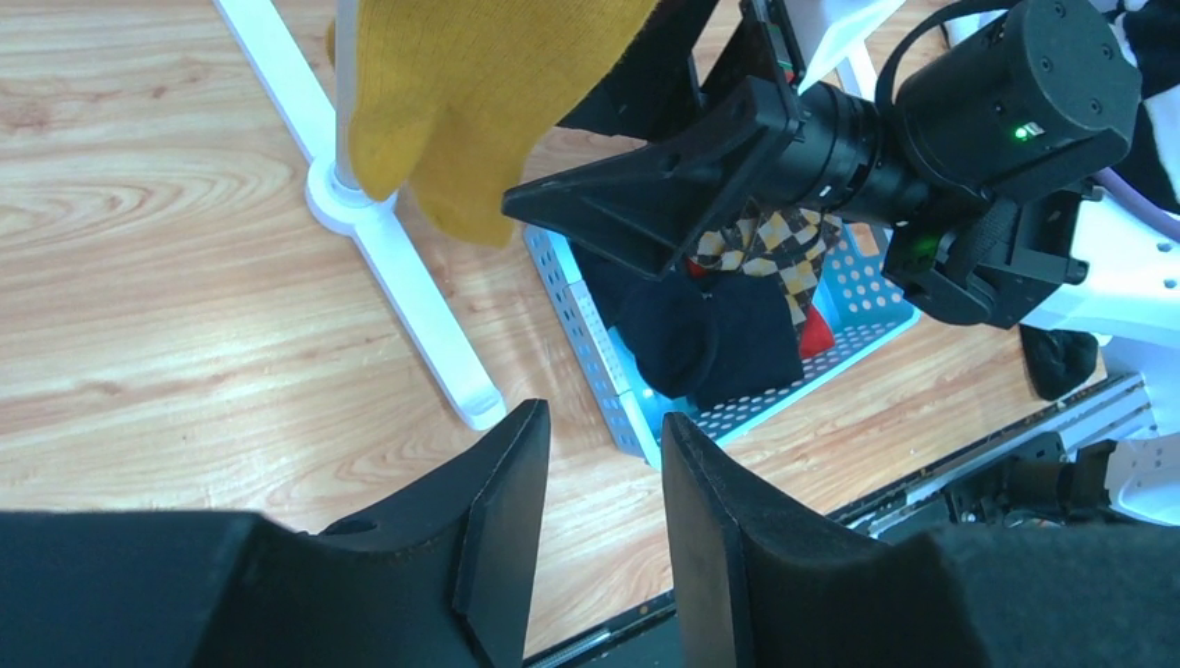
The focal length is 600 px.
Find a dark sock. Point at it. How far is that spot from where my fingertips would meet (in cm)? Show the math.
Where the fingertips would meet: at (597, 415), depth ≈ 14.9 cm
Dark sock: at (1059, 351), depth ≈ 67.8 cm
Forward = object depth - fingertip depth = 67.8 - 14.9 = 52.9 cm
Right of the fingertips ≈ 52.6 cm
Down from the fingertips ≈ -0.6 cm
Total distance = √(forward² + right² + down²) = √(52.9² + 52.6² + (-0.6)²) = 74.6 cm
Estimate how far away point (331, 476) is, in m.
0.396
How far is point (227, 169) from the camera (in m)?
0.392
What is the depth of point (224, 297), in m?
0.383
